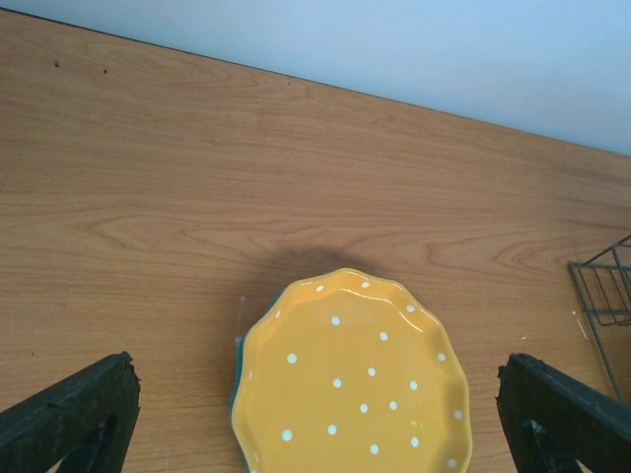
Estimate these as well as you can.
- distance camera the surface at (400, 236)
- 39.7 centimeters.
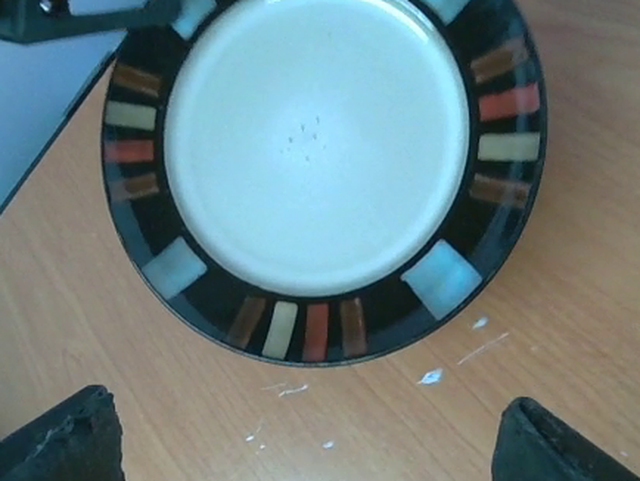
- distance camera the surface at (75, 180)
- 51.7 centimeters.
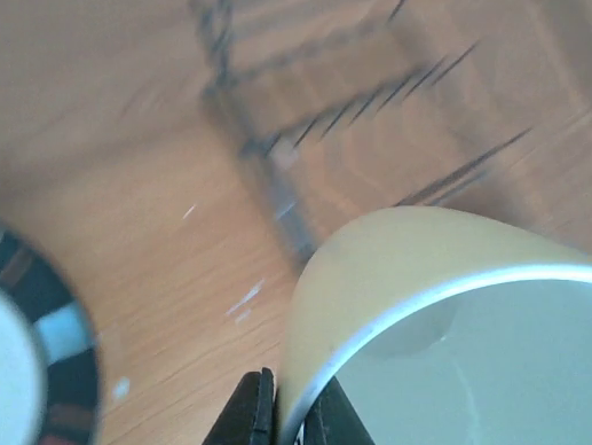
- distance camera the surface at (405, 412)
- 14.2 centimeters.
